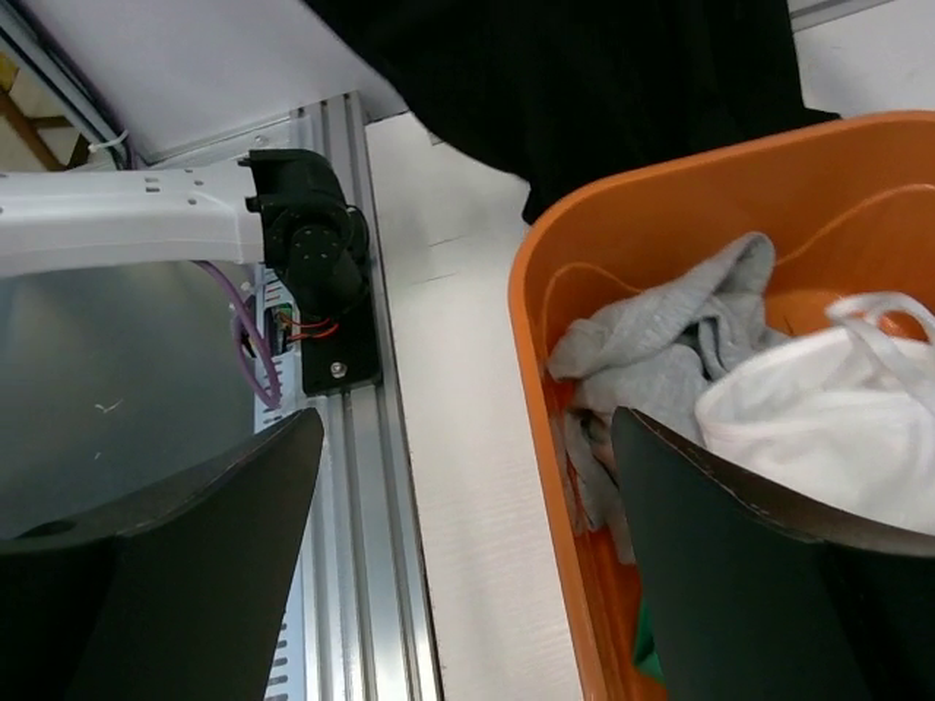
1. How far ahead along the tool axis is the white fabric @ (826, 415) from the TCP, in centimeters? Round it.
5 cm
2. How big is the sideways gap from the hand to the white fabric, and which way, in centimeters? Round it.
15 cm to the right
3. Moving forward 58 cm along where it's aimed, does the hand stay short of the garment @ (566, 94)? Answer yes or no.
no
